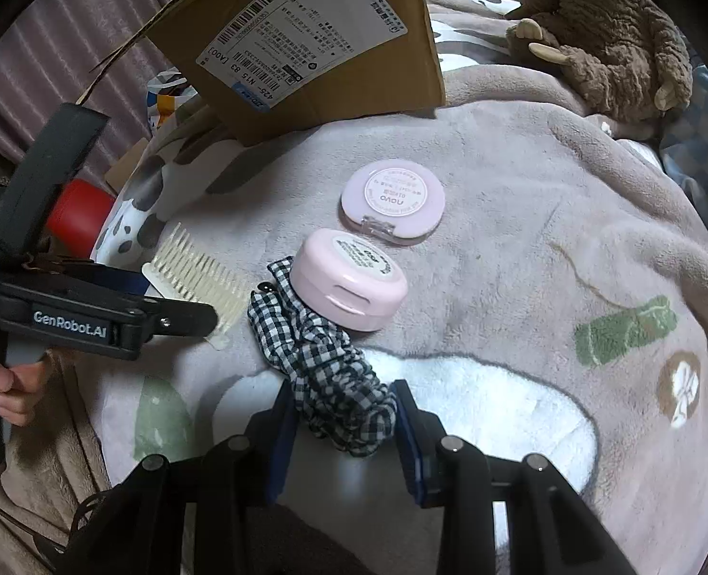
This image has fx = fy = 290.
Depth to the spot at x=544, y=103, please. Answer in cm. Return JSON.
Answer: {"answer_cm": 16.4}
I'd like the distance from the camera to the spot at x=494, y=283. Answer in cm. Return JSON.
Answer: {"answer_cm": 13.0}
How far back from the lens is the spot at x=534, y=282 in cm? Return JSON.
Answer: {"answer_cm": 12.4}
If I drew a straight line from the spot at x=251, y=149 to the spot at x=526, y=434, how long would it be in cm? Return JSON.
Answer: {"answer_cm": 26.6}
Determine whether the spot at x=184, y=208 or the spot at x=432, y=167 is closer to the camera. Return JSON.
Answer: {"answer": "spot at x=432, y=167"}
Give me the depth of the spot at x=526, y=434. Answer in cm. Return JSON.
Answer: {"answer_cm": 9.8}
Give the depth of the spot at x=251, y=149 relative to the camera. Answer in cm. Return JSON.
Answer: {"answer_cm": 21.7}
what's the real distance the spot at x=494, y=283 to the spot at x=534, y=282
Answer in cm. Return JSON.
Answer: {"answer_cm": 2.1}
